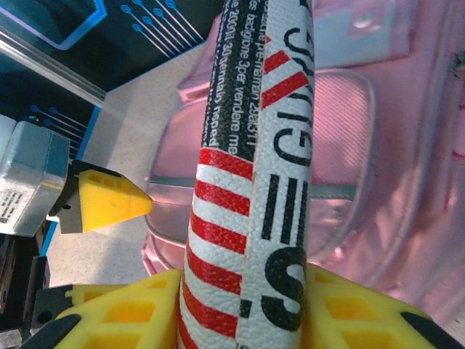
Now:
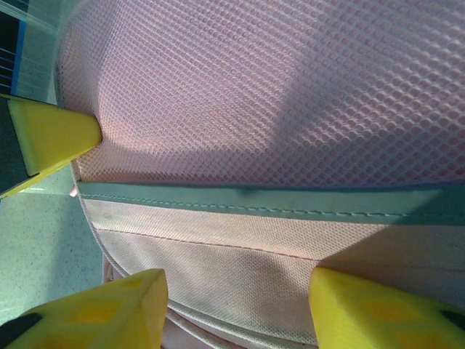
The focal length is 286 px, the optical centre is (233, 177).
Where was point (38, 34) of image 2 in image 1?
[109, 115]
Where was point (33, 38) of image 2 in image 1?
[105, 117]
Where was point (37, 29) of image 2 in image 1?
[109, 112]
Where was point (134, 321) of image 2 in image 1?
on the gripper
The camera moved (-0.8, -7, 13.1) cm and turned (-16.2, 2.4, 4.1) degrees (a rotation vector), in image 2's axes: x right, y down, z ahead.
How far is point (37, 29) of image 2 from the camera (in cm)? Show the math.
In image 1: (109, 112)
Lens distortion: small
With the camera's turn undone = (109, 112) rotated by (16.2, -2.4, -4.1) degrees = (72, 27)
Parallax in x = 72 − 37 = 35 px
Pixels from centre = 72 − 233 = -161 px
Depth = (focal length × move right − pixels from centre × move ahead) ÷ parallax = (286 × (-0.8) − (-161) × 13.1) ÷ 35 = (-228.8 − (-2109.1)) ÷ 35 = 1880.3 ÷ 35 = 53.7 cm
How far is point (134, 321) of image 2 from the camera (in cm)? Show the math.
In image 1: it moves with the camera, so can't triangulate
Depth by eye ≈ 6.5 cm
